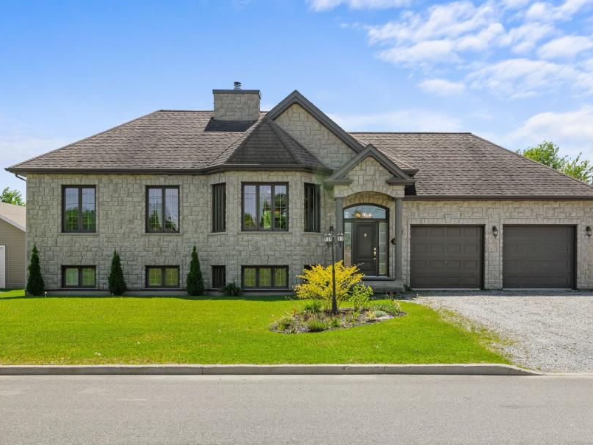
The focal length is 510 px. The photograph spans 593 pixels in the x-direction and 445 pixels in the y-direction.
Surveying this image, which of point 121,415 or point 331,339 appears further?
point 331,339

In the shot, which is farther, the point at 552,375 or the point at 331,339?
the point at 331,339

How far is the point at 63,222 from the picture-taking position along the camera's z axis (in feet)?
66.2

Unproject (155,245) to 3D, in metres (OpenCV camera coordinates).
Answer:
(-5.39, 0.87, 19.87)

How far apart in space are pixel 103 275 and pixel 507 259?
1578 cm

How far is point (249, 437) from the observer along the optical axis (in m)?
5.04

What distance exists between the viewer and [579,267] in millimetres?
19694

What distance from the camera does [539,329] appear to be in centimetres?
1105

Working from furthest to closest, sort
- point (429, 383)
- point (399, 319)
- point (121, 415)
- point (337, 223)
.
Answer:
point (337, 223) → point (399, 319) → point (429, 383) → point (121, 415)

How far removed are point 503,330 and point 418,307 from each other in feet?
12.6

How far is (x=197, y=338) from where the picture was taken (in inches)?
394

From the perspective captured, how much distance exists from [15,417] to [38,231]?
1587 centimetres

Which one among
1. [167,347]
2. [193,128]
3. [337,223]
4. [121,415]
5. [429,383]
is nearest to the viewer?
[121,415]

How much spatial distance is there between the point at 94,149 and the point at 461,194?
47.8 ft

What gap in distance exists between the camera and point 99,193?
789 inches

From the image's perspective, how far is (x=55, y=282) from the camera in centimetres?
1998

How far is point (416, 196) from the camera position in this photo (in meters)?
19.5

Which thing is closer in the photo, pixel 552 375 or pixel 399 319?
pixel 552 375

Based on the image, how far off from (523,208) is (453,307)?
769cm

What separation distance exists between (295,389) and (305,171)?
497 inches

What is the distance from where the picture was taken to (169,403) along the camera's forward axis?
629 cm

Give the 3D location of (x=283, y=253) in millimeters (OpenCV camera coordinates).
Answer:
(-479, 1145, 18716)

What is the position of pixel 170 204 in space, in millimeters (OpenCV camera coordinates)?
(-4836, -694, 20042)
